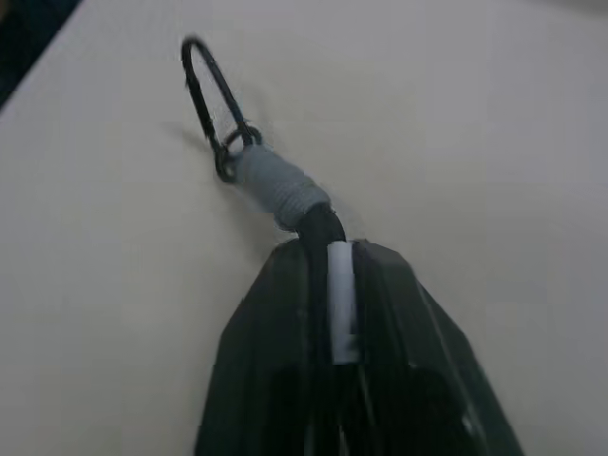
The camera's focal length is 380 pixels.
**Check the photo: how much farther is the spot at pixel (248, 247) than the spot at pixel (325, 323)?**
3 centimeters.

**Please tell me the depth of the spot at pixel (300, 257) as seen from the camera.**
7 centimeters.

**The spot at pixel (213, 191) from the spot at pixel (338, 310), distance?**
6 centimeters.

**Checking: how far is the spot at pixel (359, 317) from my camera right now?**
7 centimeters.

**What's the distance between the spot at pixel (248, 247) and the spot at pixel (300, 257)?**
4 centimeters.

